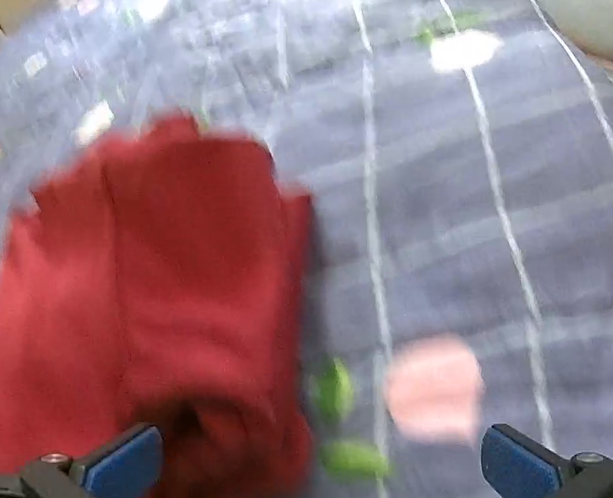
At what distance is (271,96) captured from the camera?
13.91 inches

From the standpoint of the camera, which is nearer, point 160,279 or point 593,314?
point 593,314

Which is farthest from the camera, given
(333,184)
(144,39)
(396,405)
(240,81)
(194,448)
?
(144,39)

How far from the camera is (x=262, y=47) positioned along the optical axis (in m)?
0.40

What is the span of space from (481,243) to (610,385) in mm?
89

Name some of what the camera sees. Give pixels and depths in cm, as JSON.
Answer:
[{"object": "bedspread", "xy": [486, 218], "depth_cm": 23.1}, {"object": "red garment", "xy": [155, 299], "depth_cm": 22.4}]

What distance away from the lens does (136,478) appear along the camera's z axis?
0.353 ft

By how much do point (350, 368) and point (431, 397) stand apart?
39 mm

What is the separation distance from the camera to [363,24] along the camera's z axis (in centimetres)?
36.6

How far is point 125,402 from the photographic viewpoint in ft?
0.61

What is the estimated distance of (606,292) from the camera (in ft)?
0.62

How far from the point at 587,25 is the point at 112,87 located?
0.47 meters

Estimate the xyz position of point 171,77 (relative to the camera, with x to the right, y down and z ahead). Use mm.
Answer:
(-123, -159, 432)

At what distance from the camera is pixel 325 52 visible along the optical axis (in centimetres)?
36.1

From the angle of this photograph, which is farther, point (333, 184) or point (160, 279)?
point (333, 184)

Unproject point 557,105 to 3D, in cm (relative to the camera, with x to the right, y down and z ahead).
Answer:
(13.7, -8.3, 24.6)

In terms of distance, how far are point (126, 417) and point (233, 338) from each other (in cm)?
5.5

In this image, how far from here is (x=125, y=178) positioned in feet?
0.84
